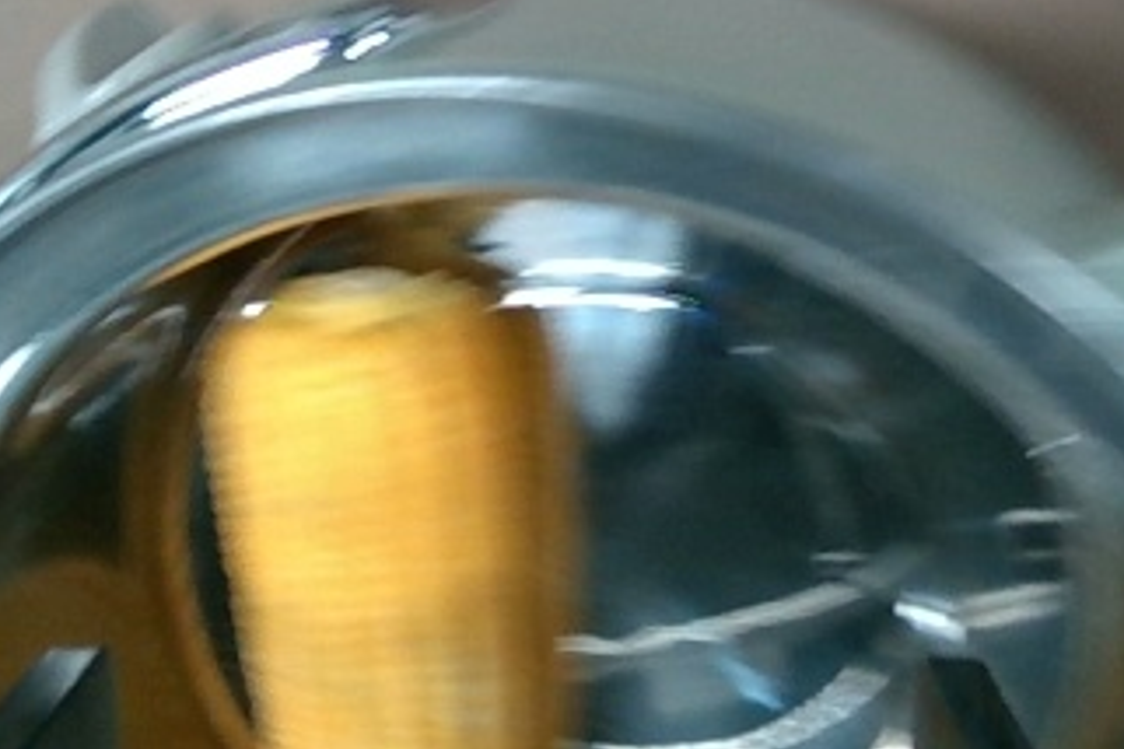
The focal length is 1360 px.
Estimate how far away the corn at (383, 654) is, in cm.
22.1
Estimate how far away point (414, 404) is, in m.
0.20
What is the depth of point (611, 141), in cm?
16.8
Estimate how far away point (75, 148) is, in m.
0.18
